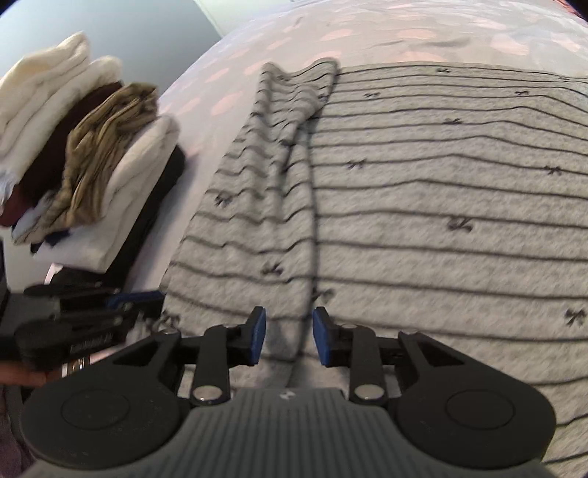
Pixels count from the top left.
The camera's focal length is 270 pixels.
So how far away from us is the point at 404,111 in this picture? ~23.9 centimetres.
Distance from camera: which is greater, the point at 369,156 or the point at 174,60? The point at 174,60.
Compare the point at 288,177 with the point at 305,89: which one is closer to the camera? The point at 288,177.
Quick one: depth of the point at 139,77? ~145.3 centimetres.
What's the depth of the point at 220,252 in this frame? ~23.4 centimetres.
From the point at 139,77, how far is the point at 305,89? ~187.6 centimetres.
